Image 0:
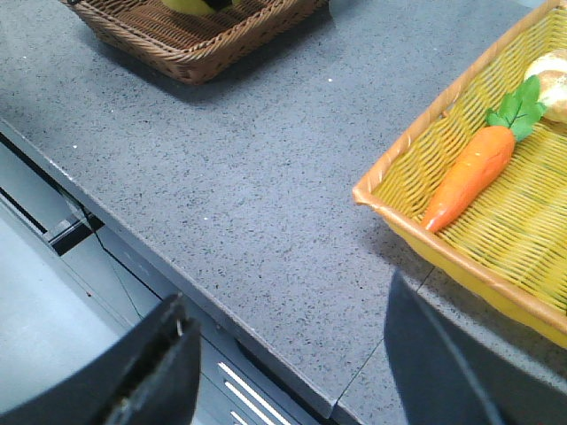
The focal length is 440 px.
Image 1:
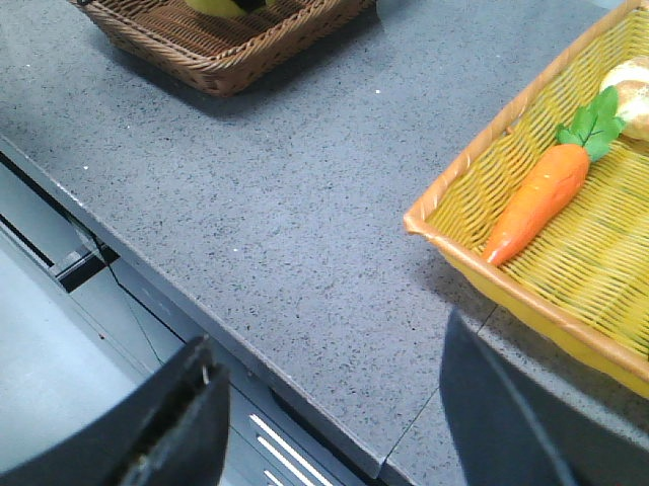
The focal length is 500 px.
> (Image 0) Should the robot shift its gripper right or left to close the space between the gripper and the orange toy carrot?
right
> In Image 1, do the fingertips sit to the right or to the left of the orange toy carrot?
left
